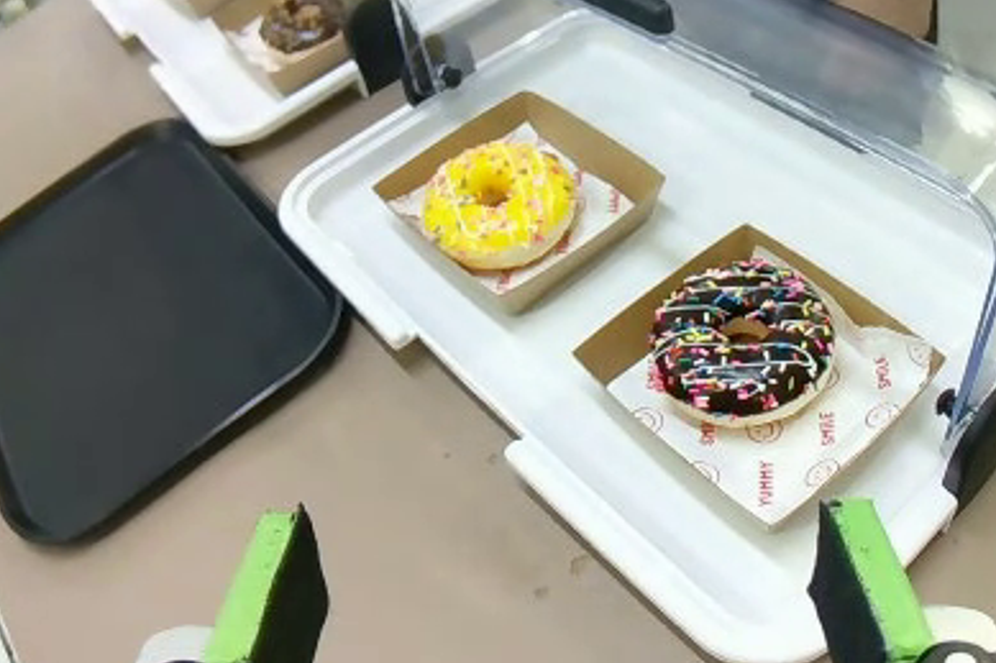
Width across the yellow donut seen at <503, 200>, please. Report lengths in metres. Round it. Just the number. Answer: 0.09
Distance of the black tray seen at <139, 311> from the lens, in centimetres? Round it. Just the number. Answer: 57
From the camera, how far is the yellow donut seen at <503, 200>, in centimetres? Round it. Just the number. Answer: 57
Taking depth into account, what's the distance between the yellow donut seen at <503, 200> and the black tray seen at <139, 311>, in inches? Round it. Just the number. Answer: 11
